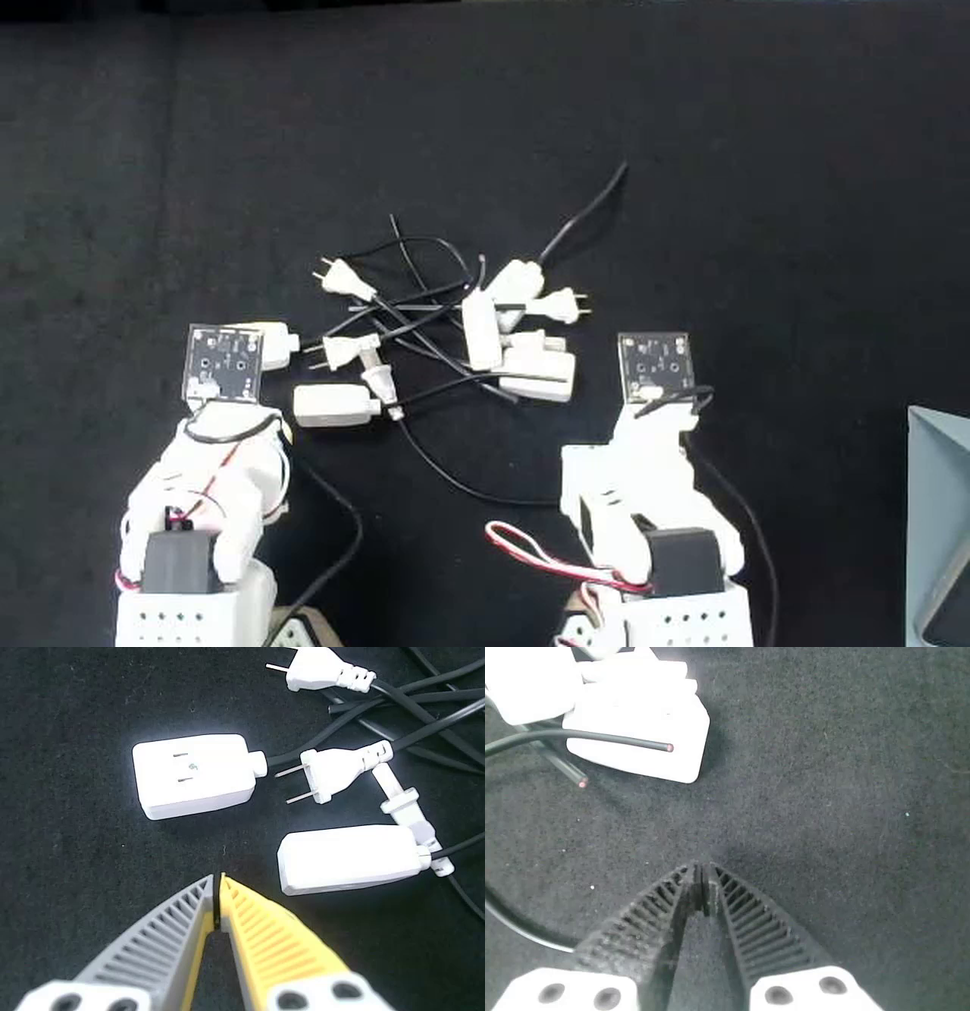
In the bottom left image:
Operator: How long is it, the white socket block located at [192, 781]? Roughly is fine.
Robot: 56 mm
Operator: Can you measure the two-prong plug located at [333, 778] to the white socket block located at [192, 781]? Roughly is fine.
Robot: 60 mm
Operator: 63 mm of clearance, enough for the white socket block located at [192, 781]?
Robot: Yes
